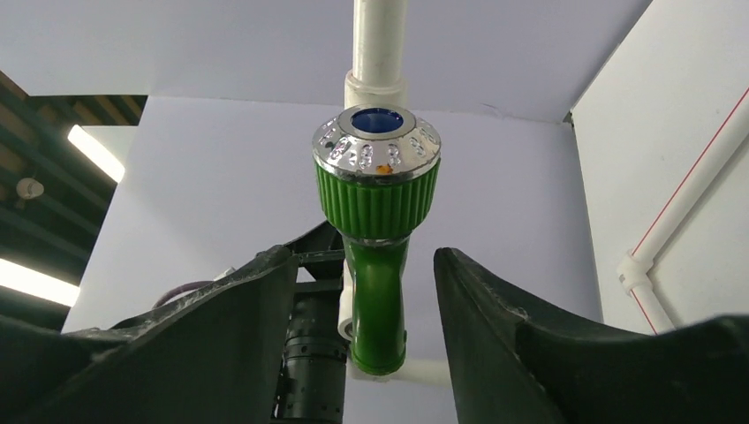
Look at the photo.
(1) After a 160 millimetres push forward along its pointing axis, is the end effector still shy of the white plastic pipe rail at <731, 132>? Reply YES or NO.
Solution: YES
(2) Where does the white plastic pipe rail at <731, 132> sit, left or right, with respect to the gripper?
Solution: From what I can see, right.
